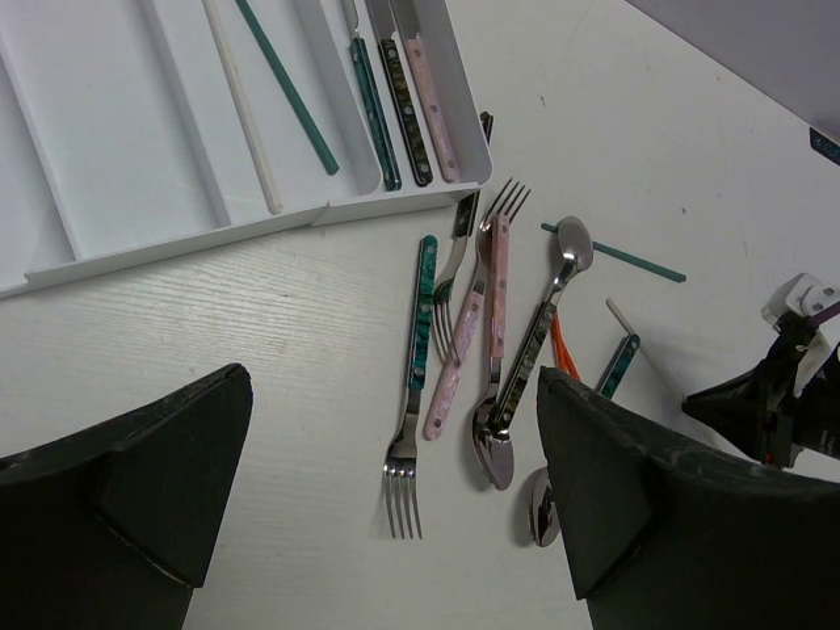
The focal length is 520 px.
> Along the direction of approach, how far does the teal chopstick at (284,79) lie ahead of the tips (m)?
0.265 meters
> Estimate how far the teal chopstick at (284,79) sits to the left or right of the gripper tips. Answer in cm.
8.2 centimeters to the left
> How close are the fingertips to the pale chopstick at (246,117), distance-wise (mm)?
259 millimeters
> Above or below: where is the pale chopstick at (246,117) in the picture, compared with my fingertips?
above
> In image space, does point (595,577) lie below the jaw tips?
yes
